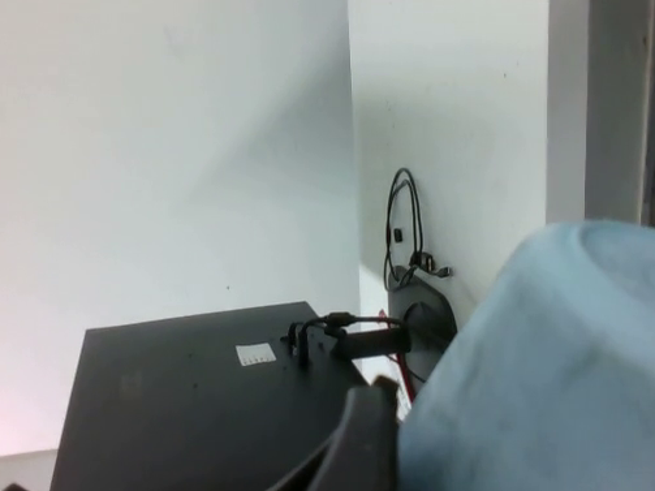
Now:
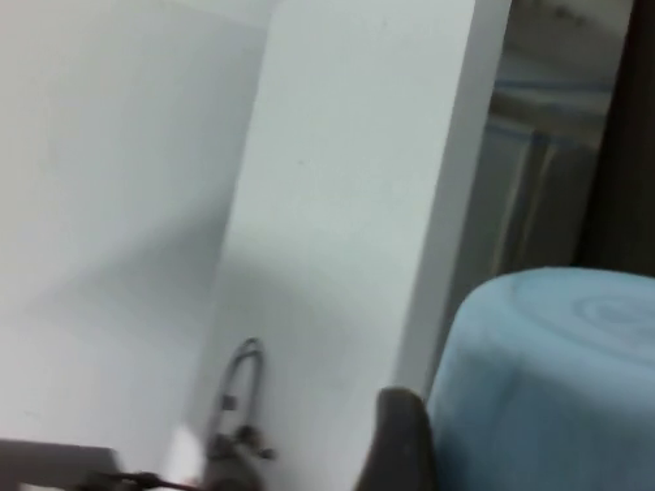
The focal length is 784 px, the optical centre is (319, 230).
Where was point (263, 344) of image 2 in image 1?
[413, 172]
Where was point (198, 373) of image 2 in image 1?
[362, 215]
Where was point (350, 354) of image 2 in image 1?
[500, 157]
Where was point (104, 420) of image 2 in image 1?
[292, 277]
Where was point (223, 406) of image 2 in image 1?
[391, 240]
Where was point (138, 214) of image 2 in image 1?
[265, 79]
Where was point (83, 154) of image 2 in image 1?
[197, 34]
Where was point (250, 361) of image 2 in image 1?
[405, 191]
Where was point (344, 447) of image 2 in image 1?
[515, 248]
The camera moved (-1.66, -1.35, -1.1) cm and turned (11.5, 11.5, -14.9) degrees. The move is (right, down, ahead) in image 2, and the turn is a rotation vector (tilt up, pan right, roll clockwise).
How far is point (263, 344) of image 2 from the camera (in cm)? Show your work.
Match in image 1: (413, 172)
Lens distortion: small
Without the rotation = (413, 172) rotated by (-11.5, -11.5, 14.9) degrees = (248, 334)
Disparity in x = 248 - 263 = -15 px
Pixels from centre = 248 - 319 = -71 px
Depth = (focal length * move right - pixels from centre * move ahead) / disparity = (784 * (-1.66) - (-71) * (-1.1)) / (-15) = (-1301.44 - 78.1) / (-15) = -1379.54 / (-15) = 92.0 cm
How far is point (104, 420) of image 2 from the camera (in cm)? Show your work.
Match in image 1: (292, 277)
Lens distortion: small
Without the rotation = (292, 277) rotated by (-11.5, -11.5, 14.9) degrees = (96, 411)
Disparity in y = 411 - 420 = -9 px, too small to triangulate
Estimated depth ~ 136.6 cm
